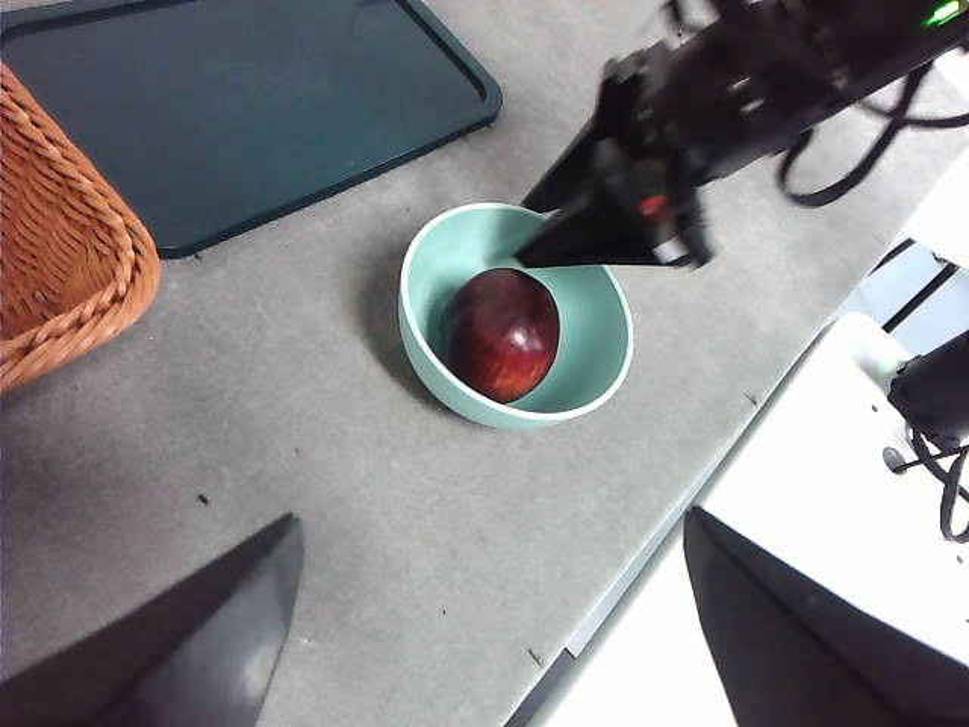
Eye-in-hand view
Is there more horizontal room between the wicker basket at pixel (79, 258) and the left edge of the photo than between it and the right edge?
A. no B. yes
A
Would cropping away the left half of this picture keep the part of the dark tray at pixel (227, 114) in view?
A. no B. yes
A
